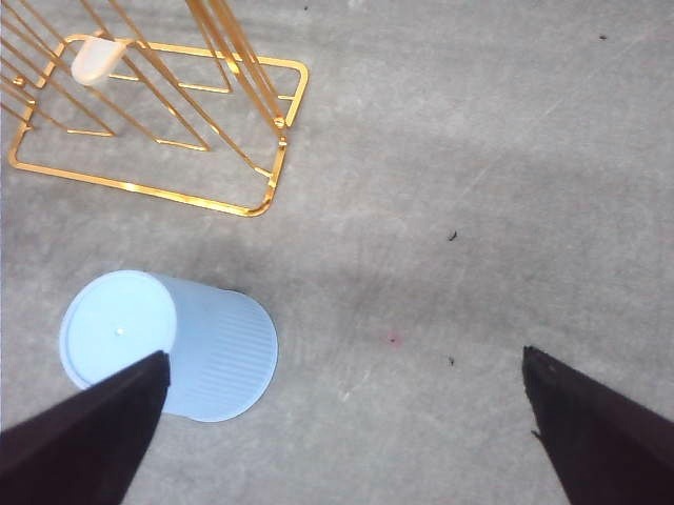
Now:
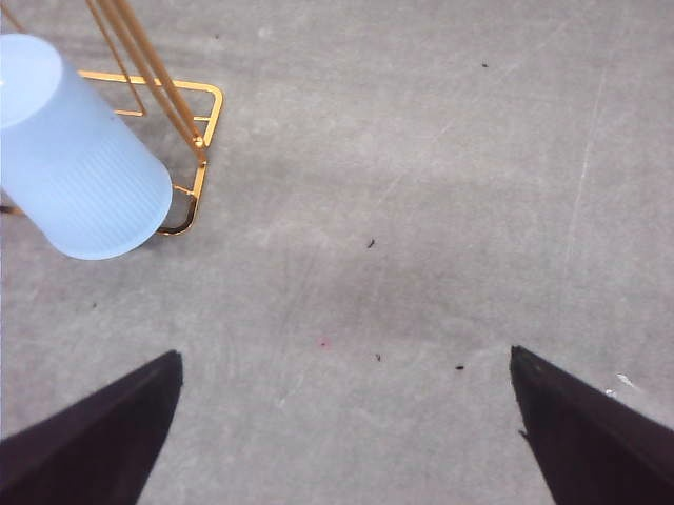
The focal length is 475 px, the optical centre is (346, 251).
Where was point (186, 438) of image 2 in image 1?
[250, 420]
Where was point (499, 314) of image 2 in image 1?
[597, 326]
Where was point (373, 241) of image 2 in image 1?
[455, 233]
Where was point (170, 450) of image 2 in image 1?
[234, 430]
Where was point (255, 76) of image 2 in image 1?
[342, 50]
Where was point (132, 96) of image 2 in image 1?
[218, 71]
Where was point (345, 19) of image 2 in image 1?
out of view
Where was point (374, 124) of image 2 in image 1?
[467, 104]
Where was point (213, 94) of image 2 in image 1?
[298, 71]
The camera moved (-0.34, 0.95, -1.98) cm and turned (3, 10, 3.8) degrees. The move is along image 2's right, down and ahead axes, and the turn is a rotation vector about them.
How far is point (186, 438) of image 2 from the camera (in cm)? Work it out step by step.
Match in image 1: (250, 420)
Lens distortion: small
Without the rotation = (250, 420) rotated by (-3, -10, -3.8) degrees = (170, 468)
Disparity in y = 468 - 438 = 30 px
Pixels from centre = 468 - 251 = 217 px
Depth = (focal length * move down - pixels from centre * move ahead) / disparity = (475 * 0.95 - 217 * (-1.98)) / 30 = (451.25 - (-429.66)) / 30 = 880.91 / 30 = 29.4 cm
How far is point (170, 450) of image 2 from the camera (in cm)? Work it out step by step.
Match in image 1: (234, 430)
Lens distortion: small
Without the rotation = (234, 430) rotated by (-3, -10, -3.8) degrees = (152, 481)
Disparity in y = 481 - 450 = 31 px
Pixels from centre = 481 - 251 = 230 px
Depth = (focal length * move down - pixels from centre * move ahead) / disparity = (475 * 0.95 - 230 * (-1.98)) / 31 = (451.25 - (-455.4)) / 31 = 906.65 / 31 = 29.2 cm
